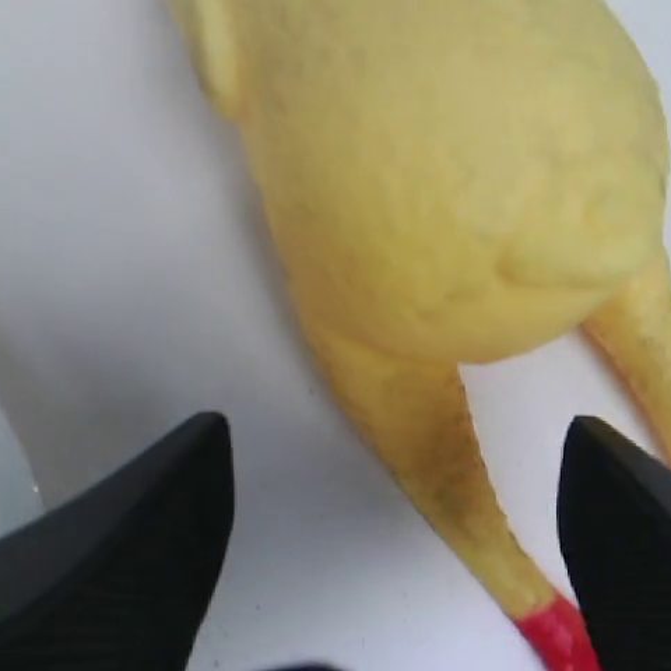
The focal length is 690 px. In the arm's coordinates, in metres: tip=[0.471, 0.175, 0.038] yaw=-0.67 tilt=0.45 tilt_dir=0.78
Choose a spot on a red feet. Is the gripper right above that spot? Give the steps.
Red feet: at (555, 632)
Going straight down, the gripper lands at: (382, 468)
Error right in the image: about 0.042 m
Error up in the image: about -0.038 m
Image right, in the arm's axes = (cos(yaw), sin(yaw)) = (cos(-0.67), sin(-0.67)) = (0.784, -0.621)
Image up, in the arm's axes = (-sin(yaw), cos(yaw)) = (0.621, 0.784)
Move = error right * image right + error up * image up = 0.042 * (0.784, -0.621) + (-0.038) * (0.621, 0.784) = (0.009, -0.056) m
Target = tip + move = (0.471, 0.175) + (0.009, -0.056) = (0.480, 0.119) m
Distance to move = sqrt(0.009^2 + (-0.056)^2) = 0.057 m
Lined up (within 0.02 m)? 0.057 >= 0.02, so no
